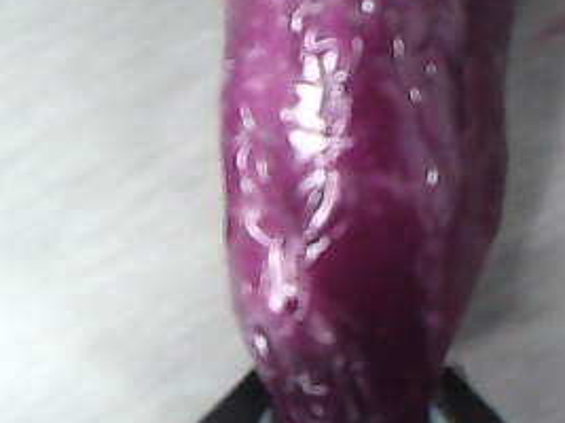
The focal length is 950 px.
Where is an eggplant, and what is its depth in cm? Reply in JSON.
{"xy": [369, 106], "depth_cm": 9.7}
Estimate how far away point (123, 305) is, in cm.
14.1
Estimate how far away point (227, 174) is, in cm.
10.7
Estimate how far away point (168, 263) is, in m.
0.14
